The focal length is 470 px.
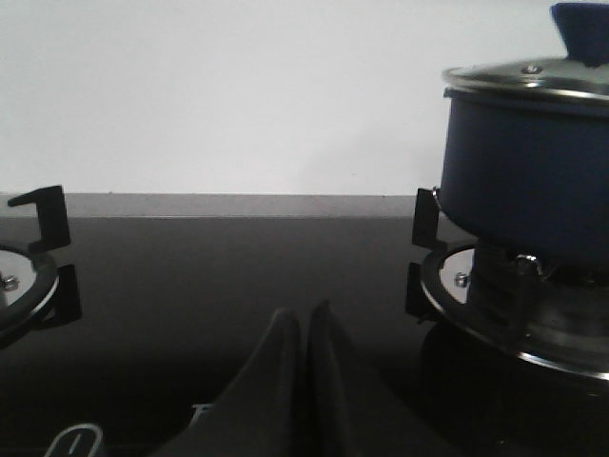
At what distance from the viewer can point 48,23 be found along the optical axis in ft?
1.60

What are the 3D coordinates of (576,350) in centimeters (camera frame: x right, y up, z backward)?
(15.3, -8.0, -26.8)

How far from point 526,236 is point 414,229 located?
0.14 m

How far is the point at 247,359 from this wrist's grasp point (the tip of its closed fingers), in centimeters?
16.6

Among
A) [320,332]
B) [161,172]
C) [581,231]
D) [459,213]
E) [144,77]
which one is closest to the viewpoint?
[320,332]

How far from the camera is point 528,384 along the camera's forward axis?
0.26 m

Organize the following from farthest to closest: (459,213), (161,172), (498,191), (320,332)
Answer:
1. (161,172)
2. (459,213)
3. (498,191)
4. (320,332)

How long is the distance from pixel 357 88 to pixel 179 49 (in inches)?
7.89

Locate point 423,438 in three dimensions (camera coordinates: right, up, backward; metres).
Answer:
(0.016, -0.031, -0.065)

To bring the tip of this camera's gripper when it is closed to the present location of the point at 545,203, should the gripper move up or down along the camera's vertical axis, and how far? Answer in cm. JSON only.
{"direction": "up", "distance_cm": 3.6}

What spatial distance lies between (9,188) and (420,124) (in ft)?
1.58

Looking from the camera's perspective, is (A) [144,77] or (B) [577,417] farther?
(A) [144,77]

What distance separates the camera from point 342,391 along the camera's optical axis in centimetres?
7.7

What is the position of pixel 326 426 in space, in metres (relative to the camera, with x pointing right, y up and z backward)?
(0.004, -0.035, -0.077)

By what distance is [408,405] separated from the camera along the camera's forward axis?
0.791 feet

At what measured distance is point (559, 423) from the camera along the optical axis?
0.23 metres

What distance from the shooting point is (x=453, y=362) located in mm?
274

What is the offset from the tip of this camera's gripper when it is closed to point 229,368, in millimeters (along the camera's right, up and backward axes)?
(-42, -57, -149)

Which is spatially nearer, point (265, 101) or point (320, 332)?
point (320, 332)

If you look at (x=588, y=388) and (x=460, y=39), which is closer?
(x=588, y=388)

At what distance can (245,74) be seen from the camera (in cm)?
52.3

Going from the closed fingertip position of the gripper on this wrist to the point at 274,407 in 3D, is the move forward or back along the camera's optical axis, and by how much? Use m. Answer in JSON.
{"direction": "back", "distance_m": 0.045}

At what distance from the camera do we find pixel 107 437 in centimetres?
21.8

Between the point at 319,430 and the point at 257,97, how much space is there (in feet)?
1.57

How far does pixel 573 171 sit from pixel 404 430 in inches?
8.25

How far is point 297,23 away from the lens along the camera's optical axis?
51.1 cm
